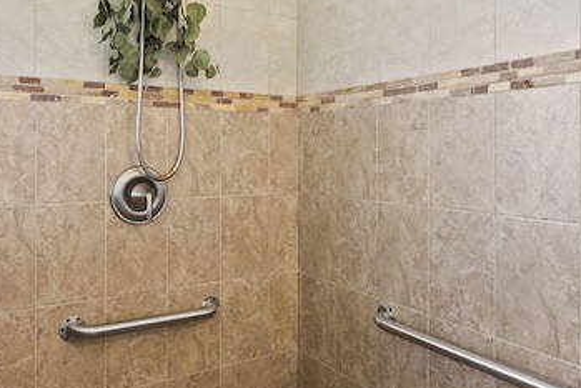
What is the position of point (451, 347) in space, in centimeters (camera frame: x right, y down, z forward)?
(36, 34, 123)

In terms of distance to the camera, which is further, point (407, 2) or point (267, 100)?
point (267, 100)

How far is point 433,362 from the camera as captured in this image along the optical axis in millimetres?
1325

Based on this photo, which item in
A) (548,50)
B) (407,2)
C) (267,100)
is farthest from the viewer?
(267,100)

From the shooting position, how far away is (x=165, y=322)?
1.50m

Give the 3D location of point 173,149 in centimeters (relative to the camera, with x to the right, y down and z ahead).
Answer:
(-36, -14, 153)

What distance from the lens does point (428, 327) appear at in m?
1.33

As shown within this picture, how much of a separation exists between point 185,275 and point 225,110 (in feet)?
1.74

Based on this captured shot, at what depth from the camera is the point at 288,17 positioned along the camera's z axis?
173 centimetres

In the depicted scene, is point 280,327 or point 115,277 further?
point 280,327

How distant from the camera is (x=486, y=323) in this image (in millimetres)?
1192

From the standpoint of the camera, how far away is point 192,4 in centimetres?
145

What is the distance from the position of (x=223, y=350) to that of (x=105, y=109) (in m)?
0.84

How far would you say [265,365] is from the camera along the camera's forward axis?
1769mm

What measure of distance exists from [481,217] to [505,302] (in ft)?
0.60

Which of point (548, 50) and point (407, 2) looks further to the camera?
point (407, 2)

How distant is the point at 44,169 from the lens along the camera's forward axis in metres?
1.33

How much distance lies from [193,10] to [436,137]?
76cm

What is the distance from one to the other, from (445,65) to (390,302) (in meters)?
0.64

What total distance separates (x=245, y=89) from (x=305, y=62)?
23 cm

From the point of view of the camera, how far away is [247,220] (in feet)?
5.54

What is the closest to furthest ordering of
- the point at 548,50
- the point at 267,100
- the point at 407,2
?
1. the point at 548,50
2. the point at 407,2
3. the point at 267,100

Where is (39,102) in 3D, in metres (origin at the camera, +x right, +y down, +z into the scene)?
(-0.67, -0.25, 1.32)
